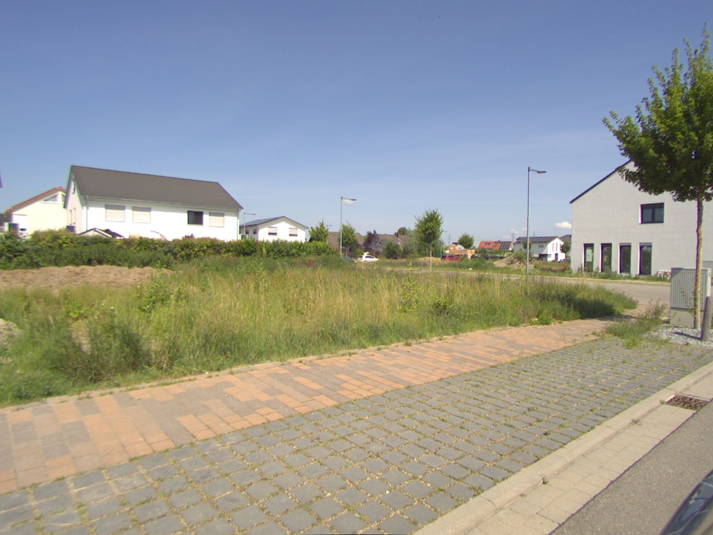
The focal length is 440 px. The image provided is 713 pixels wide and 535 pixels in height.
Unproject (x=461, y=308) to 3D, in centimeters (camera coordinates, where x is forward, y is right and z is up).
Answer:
(961, 229, -86)

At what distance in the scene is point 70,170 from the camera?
140ft

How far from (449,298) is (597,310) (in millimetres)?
5254

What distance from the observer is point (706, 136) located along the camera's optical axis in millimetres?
8738

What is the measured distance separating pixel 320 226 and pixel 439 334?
161 ft

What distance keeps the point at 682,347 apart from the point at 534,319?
2745mm

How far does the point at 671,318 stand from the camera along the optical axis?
35.5 ft

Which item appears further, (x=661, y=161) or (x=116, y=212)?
(x=116, y=212)

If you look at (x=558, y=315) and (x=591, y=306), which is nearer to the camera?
(x=558, y=315)

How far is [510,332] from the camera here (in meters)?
8.64

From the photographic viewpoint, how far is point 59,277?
23586 mm

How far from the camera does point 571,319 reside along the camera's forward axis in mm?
10741

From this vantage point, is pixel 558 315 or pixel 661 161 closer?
pixel 661 161

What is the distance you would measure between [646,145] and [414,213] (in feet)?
105

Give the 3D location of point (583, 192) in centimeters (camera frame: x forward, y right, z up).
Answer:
(3624, 1869, 595)

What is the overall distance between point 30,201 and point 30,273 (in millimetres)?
40774

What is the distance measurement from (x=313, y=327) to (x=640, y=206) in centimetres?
3392

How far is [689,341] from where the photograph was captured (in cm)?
838

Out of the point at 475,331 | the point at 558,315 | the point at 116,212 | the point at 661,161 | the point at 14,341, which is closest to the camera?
the point at 14,341

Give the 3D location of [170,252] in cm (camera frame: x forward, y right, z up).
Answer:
(3013, -1269, 97)

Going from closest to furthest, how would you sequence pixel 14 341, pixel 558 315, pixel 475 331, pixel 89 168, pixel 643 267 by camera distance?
pixel 14 341 < pixel 475 331 < pixel 558 315 < pixel 643 267 < pixel 89 168

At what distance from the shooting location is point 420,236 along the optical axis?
41.4 metres

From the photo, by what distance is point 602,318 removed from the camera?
10985 mm
